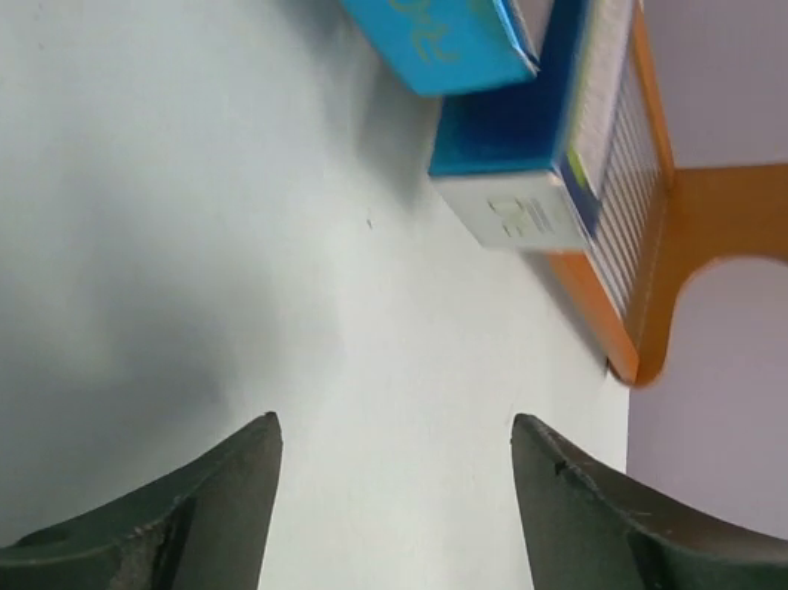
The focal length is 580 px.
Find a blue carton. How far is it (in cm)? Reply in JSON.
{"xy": [521, 151], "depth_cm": 15.3}
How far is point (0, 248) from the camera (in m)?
0.10
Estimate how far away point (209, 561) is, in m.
0.10
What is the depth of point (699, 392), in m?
0.58
